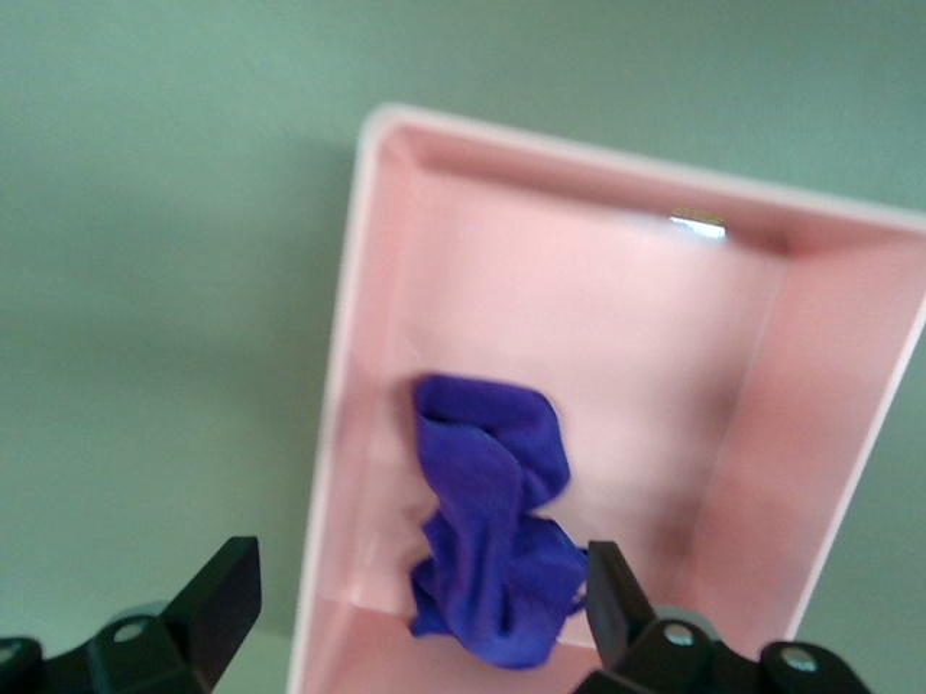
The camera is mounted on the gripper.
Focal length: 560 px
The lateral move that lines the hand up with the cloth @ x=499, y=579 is 30 millimeters right.
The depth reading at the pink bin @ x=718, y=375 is 339 millimeters.
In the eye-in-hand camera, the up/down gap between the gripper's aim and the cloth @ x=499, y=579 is 79 millimeters down.
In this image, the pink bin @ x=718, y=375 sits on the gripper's right.
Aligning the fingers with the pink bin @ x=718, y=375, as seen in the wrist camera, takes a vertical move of 23 millimeters up.
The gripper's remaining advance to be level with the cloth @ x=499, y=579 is 126 millimeters.
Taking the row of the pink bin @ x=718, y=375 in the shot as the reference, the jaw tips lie below it.
